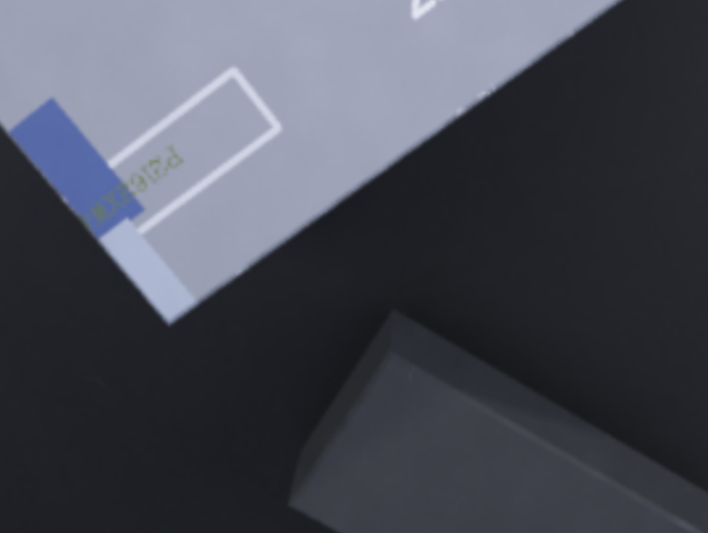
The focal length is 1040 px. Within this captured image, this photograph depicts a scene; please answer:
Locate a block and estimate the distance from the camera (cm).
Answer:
[510, 502], 23.1 cm

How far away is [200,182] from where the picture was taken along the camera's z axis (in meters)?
0.180

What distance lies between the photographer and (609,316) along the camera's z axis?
244mm

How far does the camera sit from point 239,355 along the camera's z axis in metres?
0.253

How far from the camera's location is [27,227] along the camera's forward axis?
24.7cm
